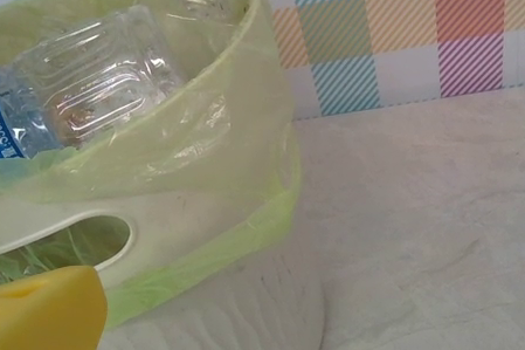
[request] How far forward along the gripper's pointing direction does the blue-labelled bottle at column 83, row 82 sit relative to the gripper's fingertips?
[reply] 21.3 cm
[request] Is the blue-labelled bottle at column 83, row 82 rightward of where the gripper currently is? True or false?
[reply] false
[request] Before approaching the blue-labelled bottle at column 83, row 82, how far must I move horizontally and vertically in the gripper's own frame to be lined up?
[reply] 16.2 cm left; 4.3 cm down
